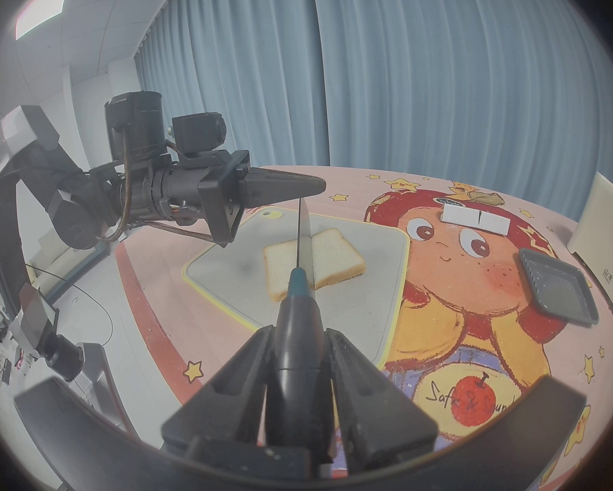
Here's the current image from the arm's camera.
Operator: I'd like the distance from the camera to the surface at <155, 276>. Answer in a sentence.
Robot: The range from the camera to the surface at <155, 276> is 0.210 m.
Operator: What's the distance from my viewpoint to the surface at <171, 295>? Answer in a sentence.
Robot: From where the picture was taken, the surface at <171, 295> is about 0.183 m away.
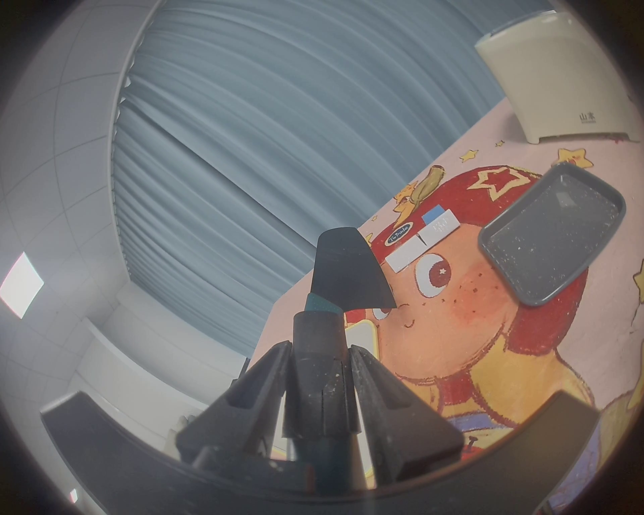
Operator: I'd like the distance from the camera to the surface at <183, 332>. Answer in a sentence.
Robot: The range from the camera to the surface at <183, 332> is 2.524 m.
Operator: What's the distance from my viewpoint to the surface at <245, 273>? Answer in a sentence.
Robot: From where the picture was taken, the surface at <245, 273> is about 1.465 m away.
